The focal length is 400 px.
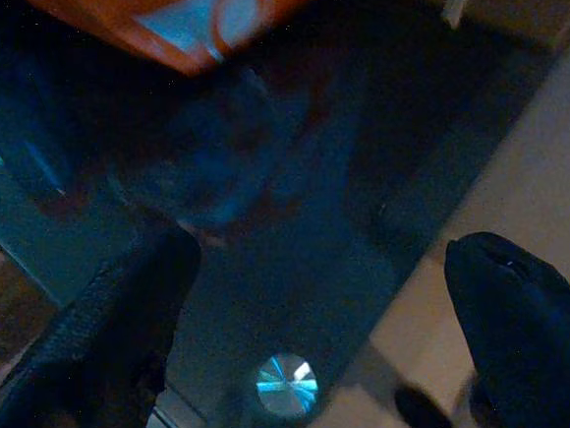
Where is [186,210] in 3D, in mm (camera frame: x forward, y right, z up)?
(262, -64, 2)

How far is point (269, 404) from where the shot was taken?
0.650 ft

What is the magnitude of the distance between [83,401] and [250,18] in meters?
0.312

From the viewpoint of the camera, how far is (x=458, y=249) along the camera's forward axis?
9.5cm

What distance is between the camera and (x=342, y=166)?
283 millimetres

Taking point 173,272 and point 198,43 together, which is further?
point 198,43

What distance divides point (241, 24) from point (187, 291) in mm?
269

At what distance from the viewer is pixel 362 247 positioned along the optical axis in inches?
9.74

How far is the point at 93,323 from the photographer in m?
0.061

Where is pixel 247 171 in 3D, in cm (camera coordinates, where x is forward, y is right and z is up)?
(27.9, -2.6, 2.9)

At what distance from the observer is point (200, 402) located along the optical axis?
19.8 cm

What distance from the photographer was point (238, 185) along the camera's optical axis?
10.72 inches

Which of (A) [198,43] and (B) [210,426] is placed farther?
(A) [198,43]

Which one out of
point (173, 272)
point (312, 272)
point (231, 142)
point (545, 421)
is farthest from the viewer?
point (231, 142)

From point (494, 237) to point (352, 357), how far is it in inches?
5.63

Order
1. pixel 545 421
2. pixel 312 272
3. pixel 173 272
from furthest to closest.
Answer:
1. pixel 312 272
2. pixel 173 272
3. pixel 545 421

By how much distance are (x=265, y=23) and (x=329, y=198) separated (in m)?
0.167

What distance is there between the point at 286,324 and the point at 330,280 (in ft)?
0.121

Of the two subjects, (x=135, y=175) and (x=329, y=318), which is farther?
(x=135, y=175)

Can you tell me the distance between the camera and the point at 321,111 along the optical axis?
313 mm

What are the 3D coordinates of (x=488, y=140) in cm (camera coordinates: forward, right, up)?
(30.3, 15.6, 5.6)

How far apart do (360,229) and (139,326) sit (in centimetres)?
19.9

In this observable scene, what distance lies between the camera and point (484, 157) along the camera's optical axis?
11.51 inches
